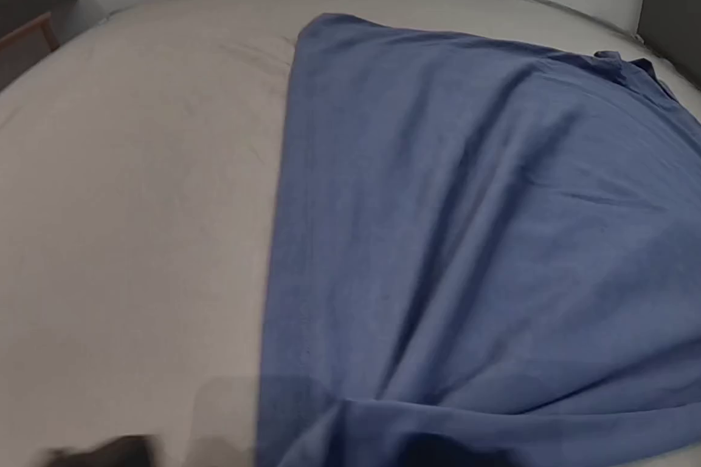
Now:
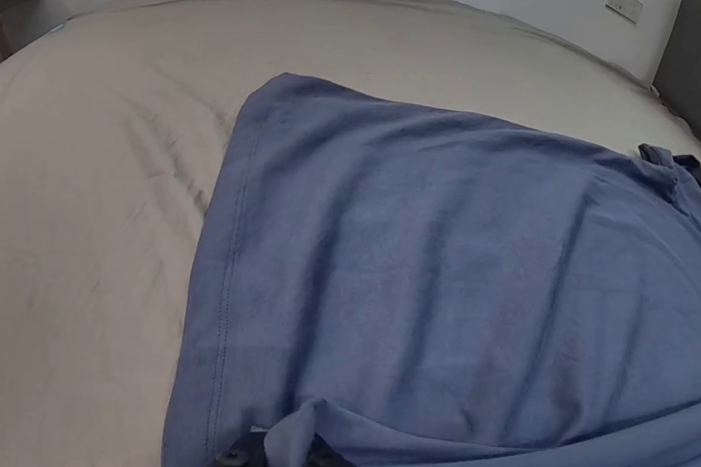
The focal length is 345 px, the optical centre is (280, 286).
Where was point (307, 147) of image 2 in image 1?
[347, 43]
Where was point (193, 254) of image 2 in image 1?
[294, 79]
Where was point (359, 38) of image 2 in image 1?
[368, 0]
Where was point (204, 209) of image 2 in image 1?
[293, 66]
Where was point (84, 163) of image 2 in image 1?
[198, 61]
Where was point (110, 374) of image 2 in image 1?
[256, 117]
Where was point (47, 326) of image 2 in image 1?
[203, 112]
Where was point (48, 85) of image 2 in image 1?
[132, 41]
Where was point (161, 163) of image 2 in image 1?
[256, 55]
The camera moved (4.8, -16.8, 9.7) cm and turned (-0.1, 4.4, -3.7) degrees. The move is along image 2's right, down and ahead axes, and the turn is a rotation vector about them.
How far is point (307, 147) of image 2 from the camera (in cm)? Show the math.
Same point in image 1: (347, 43)
Lens distortion: too large to triangulate
Depth ≈ 22.4 cm
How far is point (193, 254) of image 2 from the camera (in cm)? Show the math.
Same point in image 1: (294, 79)
Lens distortion: too large to triangulate
Depth ≈ 17.6 cm
